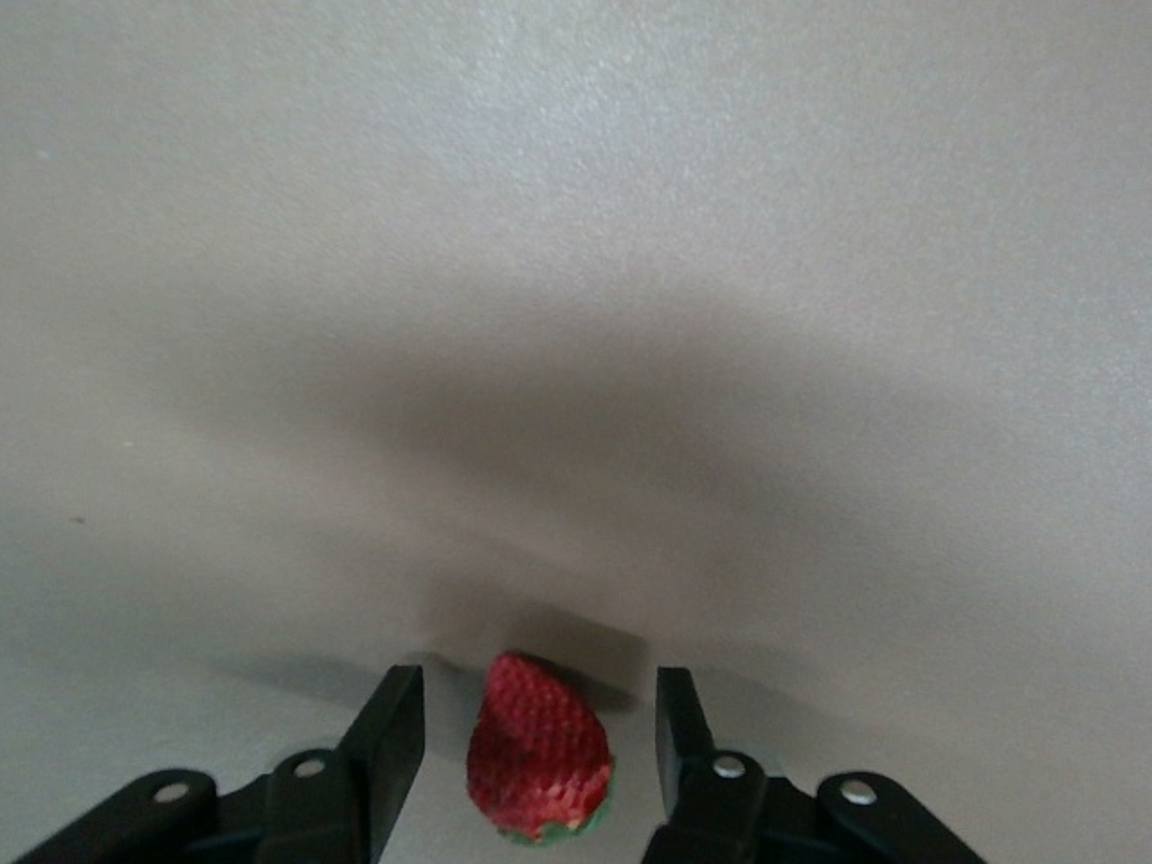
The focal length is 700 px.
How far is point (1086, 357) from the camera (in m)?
0.14
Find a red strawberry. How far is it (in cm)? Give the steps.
Location: (540, 753)
Opposite edges: (471, 734), (611, 770)
Size in the image = sqrt((611 - 471)^2 + (770 - 734)^2) = 145 px
Real size: about 3.0 cm
Depth = focal length * real size / size in the image = 700 * 3.0 / 145 = 14.5 cm
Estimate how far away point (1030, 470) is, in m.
0.15
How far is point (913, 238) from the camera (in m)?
0.13
